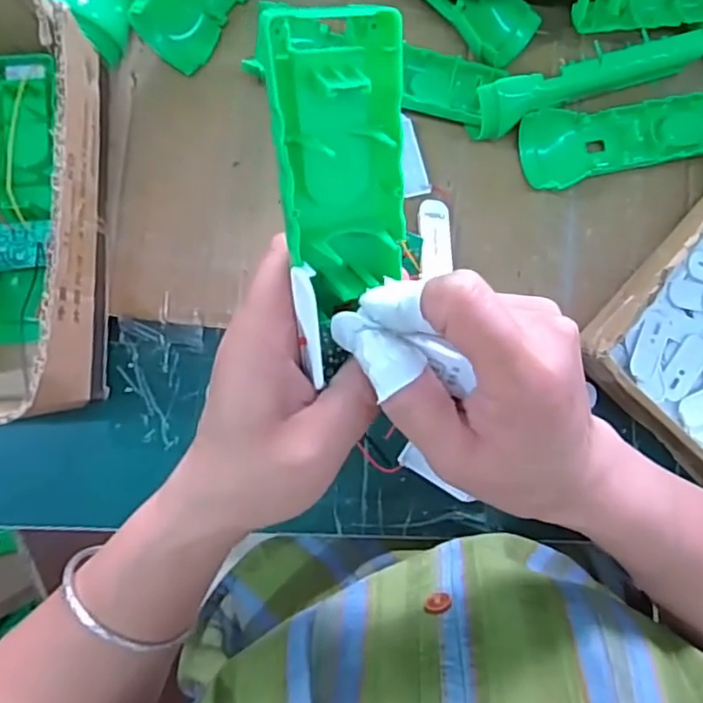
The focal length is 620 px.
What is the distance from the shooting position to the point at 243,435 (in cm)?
22.4

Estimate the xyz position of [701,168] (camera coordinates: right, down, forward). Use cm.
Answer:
(24.7, -12.9, 39.6)

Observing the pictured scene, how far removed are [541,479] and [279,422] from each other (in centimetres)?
9.3

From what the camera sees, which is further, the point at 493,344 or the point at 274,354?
the point at 274,354

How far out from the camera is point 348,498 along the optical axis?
1.350ft

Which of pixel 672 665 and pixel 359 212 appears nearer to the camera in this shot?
pixel 359 212

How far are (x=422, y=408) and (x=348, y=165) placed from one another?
0.086 metres

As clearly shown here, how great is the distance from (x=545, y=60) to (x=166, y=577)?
37.3cm

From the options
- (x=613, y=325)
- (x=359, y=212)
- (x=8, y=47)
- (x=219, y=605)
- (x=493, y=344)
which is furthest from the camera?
(x=219, y=605)

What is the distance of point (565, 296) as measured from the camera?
0.399 metres

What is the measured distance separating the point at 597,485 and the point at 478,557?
0.108 meters

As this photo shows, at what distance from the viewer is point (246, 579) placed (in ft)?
1.563

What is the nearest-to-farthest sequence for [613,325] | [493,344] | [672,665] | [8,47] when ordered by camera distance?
[493,344], [672,665], [613,325], [8,47]

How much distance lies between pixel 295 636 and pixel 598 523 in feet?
0.472

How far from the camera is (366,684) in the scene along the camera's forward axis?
0.264 meters

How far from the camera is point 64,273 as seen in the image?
1.130ft

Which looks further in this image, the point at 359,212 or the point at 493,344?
the point at 359,212

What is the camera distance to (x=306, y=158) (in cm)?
20.5

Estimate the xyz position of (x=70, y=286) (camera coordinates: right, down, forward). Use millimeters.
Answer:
(-139, -36, 352)

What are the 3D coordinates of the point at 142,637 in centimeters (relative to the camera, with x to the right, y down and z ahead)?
(-8.0, 11.3, 27.6)

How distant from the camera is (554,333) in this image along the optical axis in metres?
0.199

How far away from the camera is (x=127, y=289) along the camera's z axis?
0.418 m

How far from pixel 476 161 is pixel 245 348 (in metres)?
0.249
